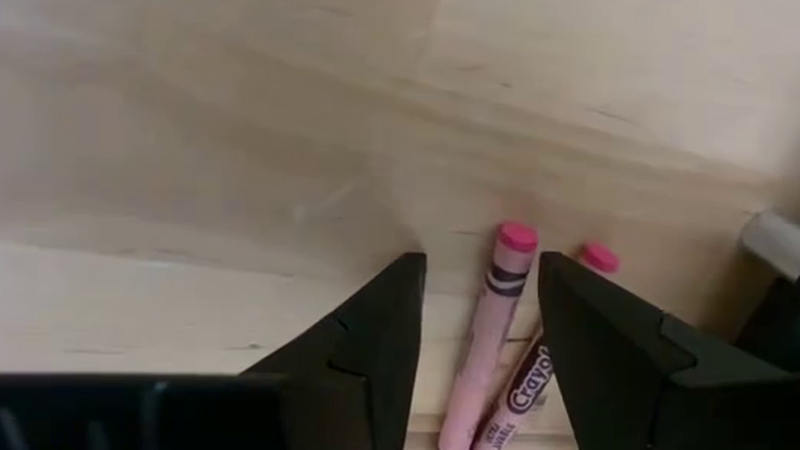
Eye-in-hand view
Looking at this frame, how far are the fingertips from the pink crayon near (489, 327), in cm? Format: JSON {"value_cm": 1.6}
